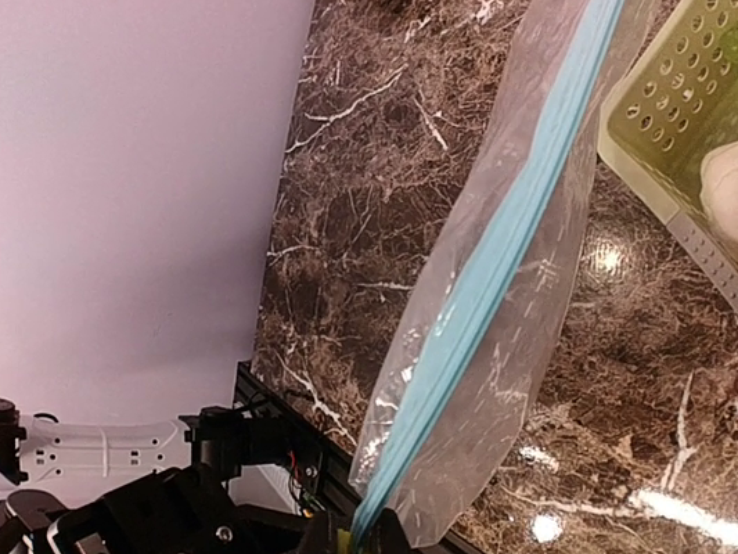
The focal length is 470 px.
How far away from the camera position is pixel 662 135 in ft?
0.72

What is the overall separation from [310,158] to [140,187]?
10.31 inches

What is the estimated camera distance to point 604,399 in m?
0.27

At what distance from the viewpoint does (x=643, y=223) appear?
262 mm

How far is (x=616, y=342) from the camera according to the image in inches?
10.59

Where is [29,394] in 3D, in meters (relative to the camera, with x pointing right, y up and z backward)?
(-0.512, -0.174, -0.574)

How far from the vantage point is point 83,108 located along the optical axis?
0.58 meters

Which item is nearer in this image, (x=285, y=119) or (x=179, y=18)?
(x=179, y=18)

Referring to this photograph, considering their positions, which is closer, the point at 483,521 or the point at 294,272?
the point at 483,521

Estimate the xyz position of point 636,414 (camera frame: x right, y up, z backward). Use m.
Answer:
(0.163, -0.082, -0.249)

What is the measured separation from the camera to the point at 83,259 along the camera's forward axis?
609 mm

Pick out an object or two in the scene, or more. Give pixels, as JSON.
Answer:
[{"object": "zip-top bag", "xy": [522, 302]}]

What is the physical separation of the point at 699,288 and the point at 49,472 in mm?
569

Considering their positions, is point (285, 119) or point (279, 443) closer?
point (279, 443)

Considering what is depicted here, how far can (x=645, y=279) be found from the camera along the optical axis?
0.844 ft

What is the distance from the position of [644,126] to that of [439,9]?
12.37 inches

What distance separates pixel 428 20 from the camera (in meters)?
0.46

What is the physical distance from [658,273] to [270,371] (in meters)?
0.54
